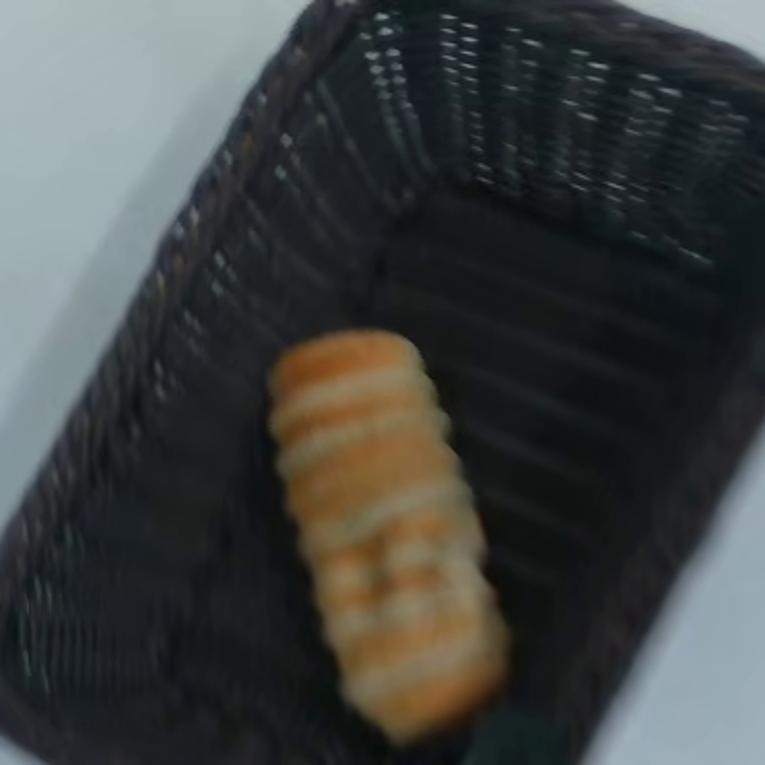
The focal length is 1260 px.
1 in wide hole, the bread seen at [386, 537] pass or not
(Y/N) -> N.
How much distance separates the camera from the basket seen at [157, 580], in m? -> About 0.490 m.
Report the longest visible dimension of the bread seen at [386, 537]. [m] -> About 0.152 m.
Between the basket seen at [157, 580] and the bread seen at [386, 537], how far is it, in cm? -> About 9.7 cm.
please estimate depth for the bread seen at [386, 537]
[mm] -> About 451 mm.
